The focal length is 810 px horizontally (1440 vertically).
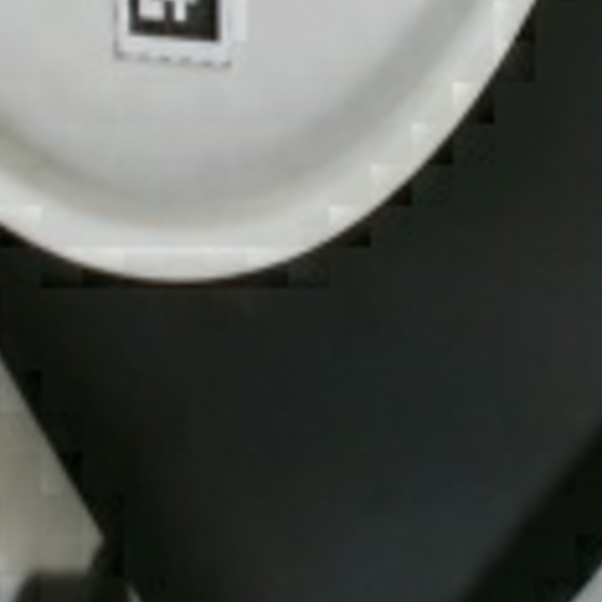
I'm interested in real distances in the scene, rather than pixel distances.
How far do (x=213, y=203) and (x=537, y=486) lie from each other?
91mm

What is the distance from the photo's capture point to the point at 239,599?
221mm

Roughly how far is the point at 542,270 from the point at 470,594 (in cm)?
5.4

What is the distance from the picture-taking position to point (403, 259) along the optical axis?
0.198m

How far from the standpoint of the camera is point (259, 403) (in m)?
0.209

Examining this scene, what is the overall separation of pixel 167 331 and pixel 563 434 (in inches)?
3.95

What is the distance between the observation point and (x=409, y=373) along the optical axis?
0.667 ft

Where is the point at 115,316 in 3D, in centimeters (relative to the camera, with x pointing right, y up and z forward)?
(-4.4, -0.2, 20.8)

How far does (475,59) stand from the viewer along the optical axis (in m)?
0.175

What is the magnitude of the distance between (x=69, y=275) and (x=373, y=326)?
0.241 feet

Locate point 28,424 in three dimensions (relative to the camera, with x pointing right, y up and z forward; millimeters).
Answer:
(-65, -16, 210)

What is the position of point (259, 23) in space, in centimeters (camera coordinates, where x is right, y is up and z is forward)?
(-0.9, 3.5, 18.5)

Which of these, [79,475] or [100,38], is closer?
[100,38]

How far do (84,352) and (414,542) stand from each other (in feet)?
0.284

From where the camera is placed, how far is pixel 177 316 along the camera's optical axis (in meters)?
0.206

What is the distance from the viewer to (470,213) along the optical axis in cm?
19.4

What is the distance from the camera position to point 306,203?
0.189 meters

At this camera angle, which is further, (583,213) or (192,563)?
(192,563)

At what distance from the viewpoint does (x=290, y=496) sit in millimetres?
213
